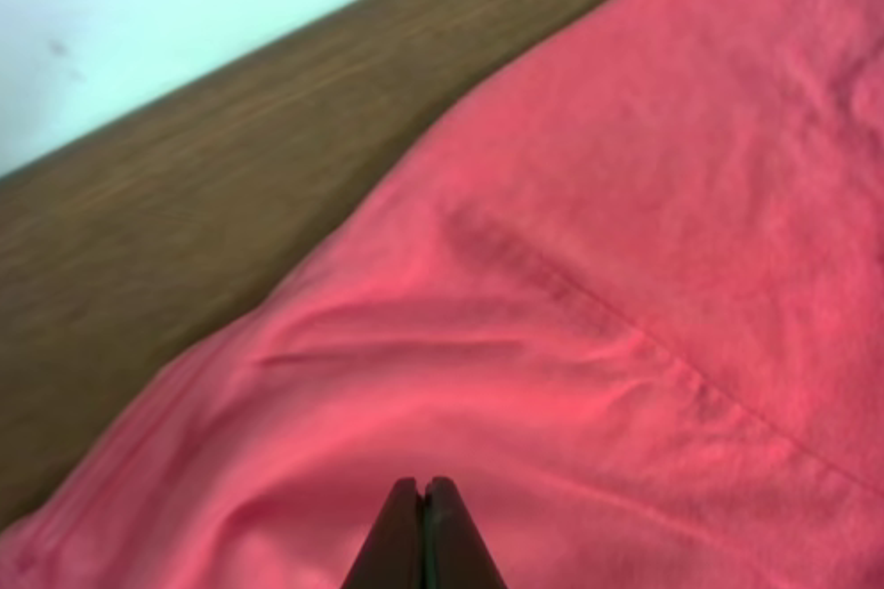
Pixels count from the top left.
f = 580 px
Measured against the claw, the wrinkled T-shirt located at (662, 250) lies right.
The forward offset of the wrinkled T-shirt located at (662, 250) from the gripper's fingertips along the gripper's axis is 0.099 m.
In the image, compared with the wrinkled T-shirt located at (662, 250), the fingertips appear lower.
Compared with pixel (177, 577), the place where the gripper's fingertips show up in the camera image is higher.
